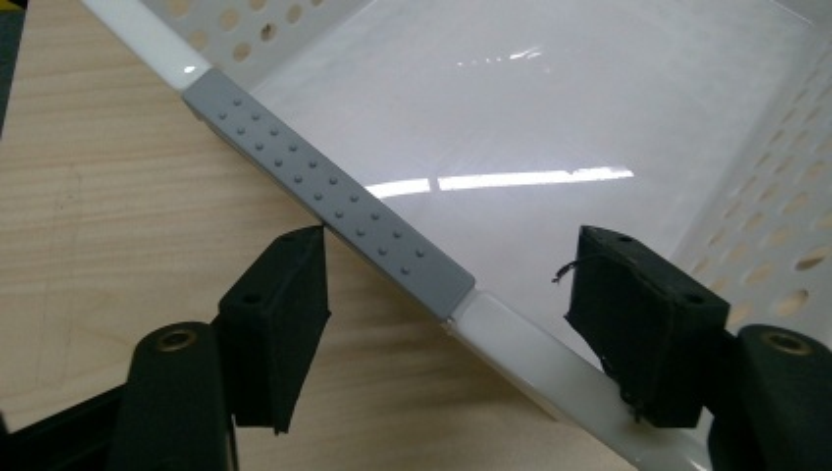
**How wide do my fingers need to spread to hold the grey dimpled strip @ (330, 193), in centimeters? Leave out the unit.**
1.1

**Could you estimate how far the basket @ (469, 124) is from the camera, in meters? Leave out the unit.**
0.196

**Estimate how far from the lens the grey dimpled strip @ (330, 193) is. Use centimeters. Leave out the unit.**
9.4

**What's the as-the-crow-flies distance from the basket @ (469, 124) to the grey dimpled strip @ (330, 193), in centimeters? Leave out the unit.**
11.8

